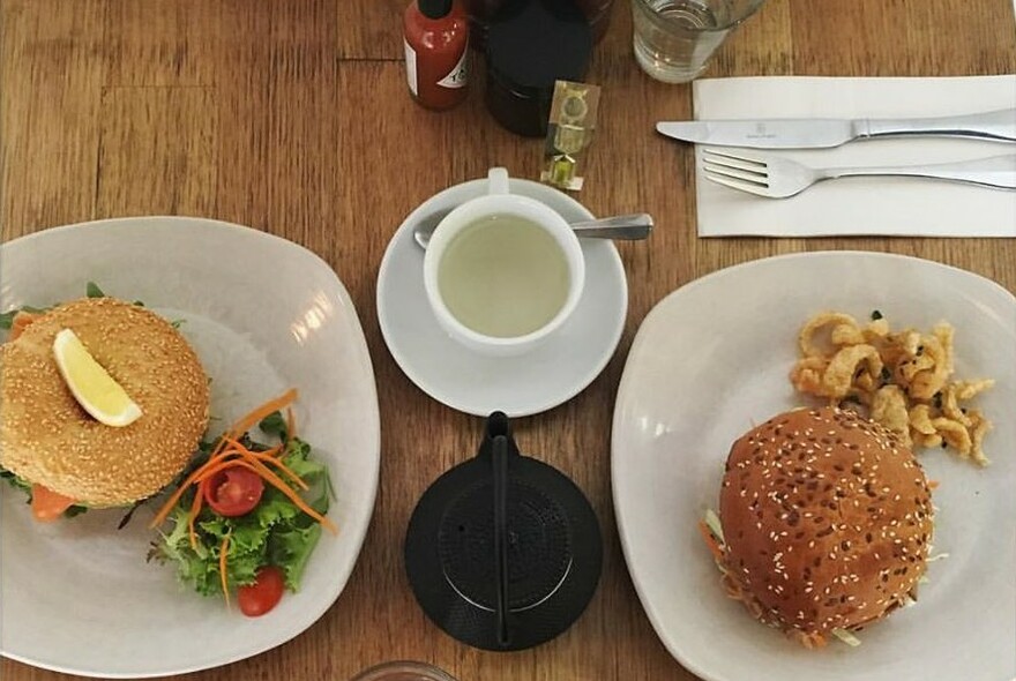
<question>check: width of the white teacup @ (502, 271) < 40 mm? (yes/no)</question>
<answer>No</answer>
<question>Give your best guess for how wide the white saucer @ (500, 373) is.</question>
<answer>I'd estimate 139 mm.</answer>
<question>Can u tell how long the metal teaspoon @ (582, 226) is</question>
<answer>I'd guess 135 mm.</answer>
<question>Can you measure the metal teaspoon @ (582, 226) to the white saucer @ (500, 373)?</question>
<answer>Best guess: 96 mm.</answer>
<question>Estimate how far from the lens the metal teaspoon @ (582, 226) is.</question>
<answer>Approximately 945 mm.</answer>
